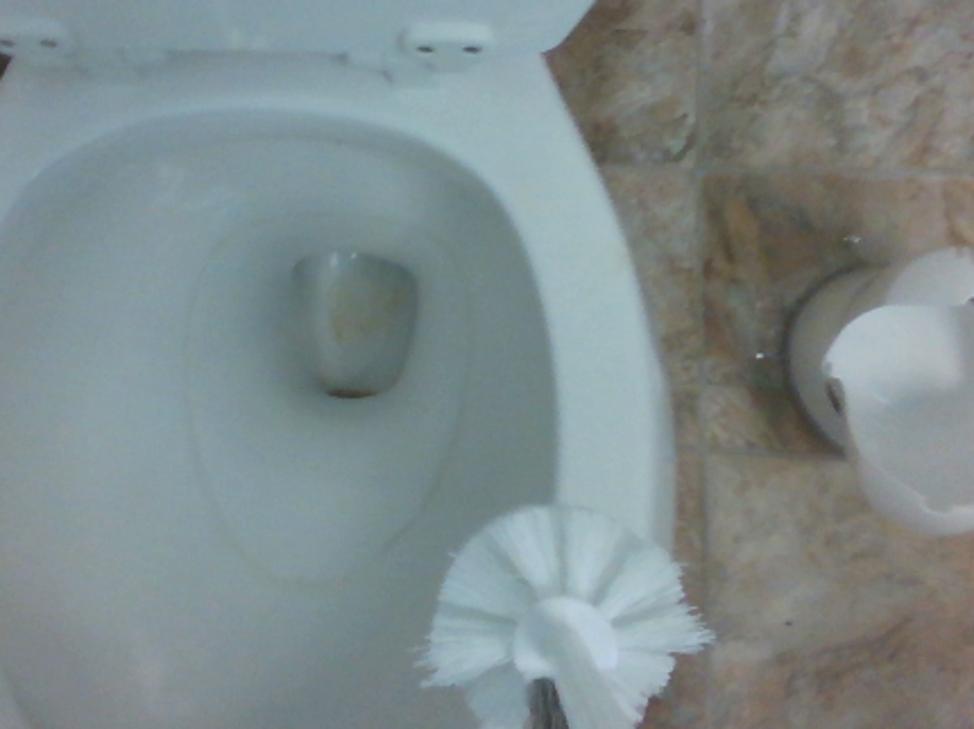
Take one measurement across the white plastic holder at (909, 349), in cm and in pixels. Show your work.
Physical size ≈ 14.6 cm
Edges: (882, 513), (934, 253)
Size in pixels = √((934 - 882)² + (513 - 253)²) = 265 px
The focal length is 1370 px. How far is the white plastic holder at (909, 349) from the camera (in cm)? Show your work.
Distance from the camera = focal length · physical size / size in pixels = 1370 · 14.6 / 265 = 75.5 cm
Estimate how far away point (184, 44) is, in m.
0.591
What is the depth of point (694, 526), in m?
0.909
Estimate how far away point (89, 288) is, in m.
0.711
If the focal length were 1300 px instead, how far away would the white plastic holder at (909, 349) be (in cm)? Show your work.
Distance from the camera = focal length · physical size / size in pixels = 1300 · 14.6 / 265 = 71.6 cm
